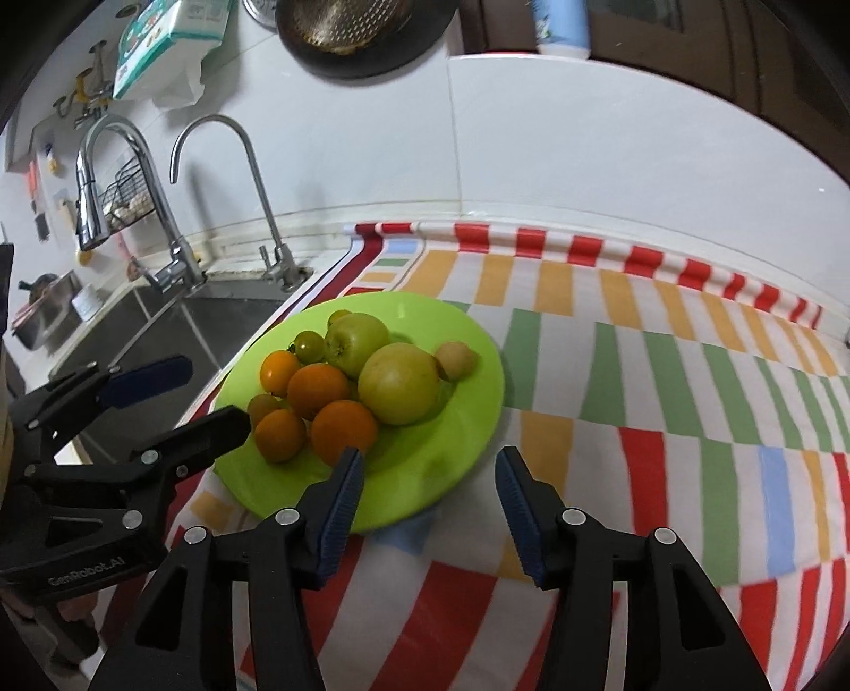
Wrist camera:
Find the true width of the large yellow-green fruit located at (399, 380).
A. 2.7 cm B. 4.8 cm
B

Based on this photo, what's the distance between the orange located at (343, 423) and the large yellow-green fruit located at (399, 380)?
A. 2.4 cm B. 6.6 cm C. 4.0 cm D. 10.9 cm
C

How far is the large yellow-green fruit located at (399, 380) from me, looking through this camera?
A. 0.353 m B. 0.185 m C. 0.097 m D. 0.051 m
B

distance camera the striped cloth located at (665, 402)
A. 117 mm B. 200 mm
B

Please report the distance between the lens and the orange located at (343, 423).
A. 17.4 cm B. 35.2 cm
A

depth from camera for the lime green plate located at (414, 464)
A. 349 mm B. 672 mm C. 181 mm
C

